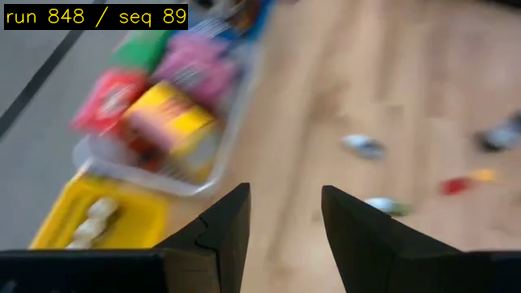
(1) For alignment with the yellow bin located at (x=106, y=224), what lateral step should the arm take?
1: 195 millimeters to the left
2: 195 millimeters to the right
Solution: 1
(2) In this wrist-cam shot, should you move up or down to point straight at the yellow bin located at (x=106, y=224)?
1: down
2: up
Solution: 1
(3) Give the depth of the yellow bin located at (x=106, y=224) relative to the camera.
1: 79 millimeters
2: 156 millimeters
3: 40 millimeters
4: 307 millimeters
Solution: 4
